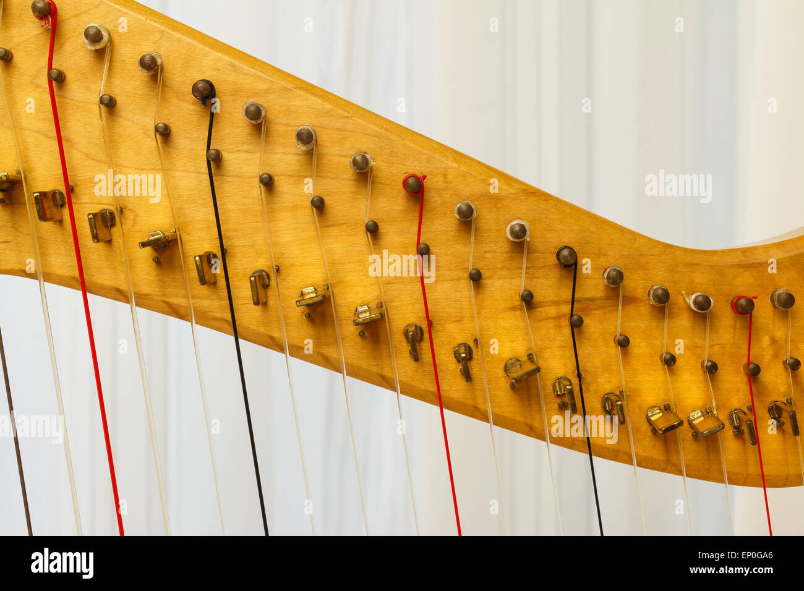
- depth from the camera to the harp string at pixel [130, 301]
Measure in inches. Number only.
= 13
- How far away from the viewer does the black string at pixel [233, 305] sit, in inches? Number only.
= 13
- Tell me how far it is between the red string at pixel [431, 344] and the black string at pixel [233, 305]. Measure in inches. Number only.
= 2
